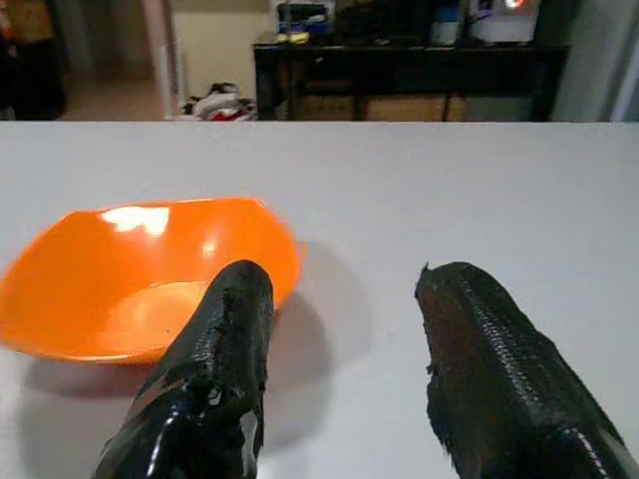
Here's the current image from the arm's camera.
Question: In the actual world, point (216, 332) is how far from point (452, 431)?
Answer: 4.2cm

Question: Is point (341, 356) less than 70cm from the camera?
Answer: Yes

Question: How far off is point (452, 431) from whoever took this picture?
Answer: 7.6cm

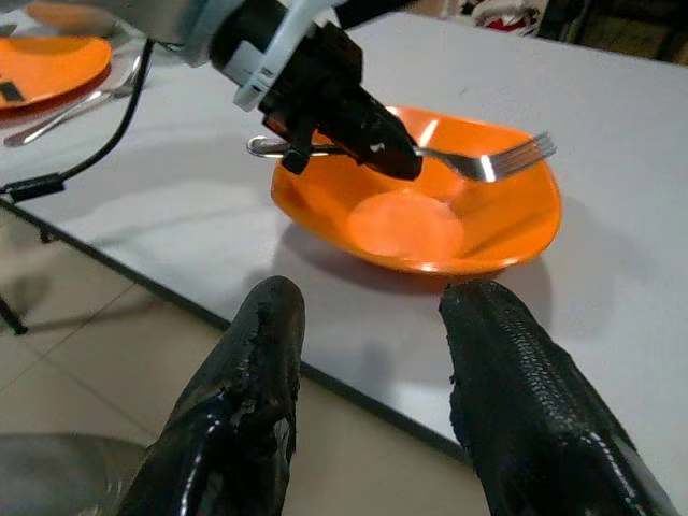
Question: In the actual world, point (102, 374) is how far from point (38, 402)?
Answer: 12.3cm

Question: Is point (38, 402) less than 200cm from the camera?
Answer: Yes

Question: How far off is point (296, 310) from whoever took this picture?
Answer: 9.0cm

